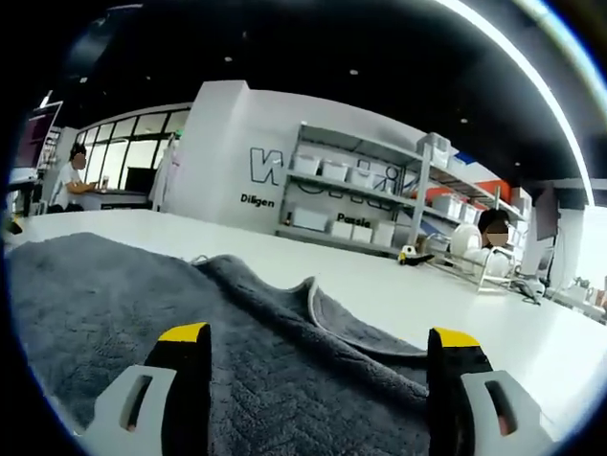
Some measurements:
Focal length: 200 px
Prompt: Please estimate how far the point at (x=288, y=246) lies from the point at (x=168, y=326). Report lengths in cm. A rough figure will do. Answer in JSON.
Response: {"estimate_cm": 60}

Prompt: For my depth test, please say which of the point at (x=299, y=144) and the point at (x=182, y=286) is the farther object. Answer in JSON.
Response: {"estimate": "point at (x=299, y=144)"}

Prompt: In this picture, how far from the camera is the point at (x=405, y=264)? Report lengths in cm. A rough figure will do. Answer in JSON.
Response: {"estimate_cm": 83}

Prompt: Compare the depth of the point at (x=370, y=227) and the point at (x=288, y=246); which is closer to the camera? Answer in JSON.
Response: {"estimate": "point at (x=288, y=246)"}

Prompt: Q: distance between the point at (x=299, y=144) and the point at (x=405, y=264)? Report lengths in cm. A rough figure will do. Answer in JSON.
Response: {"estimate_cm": 204}

